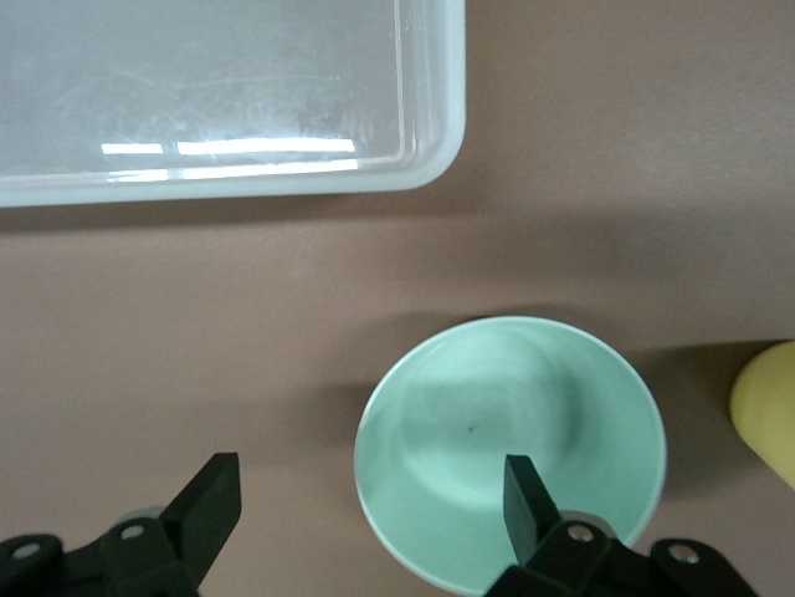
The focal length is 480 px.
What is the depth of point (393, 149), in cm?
20.7
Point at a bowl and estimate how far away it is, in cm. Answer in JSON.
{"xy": [492, 388], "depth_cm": 21.8}
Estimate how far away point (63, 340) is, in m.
0.224
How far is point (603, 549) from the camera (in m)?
0.101
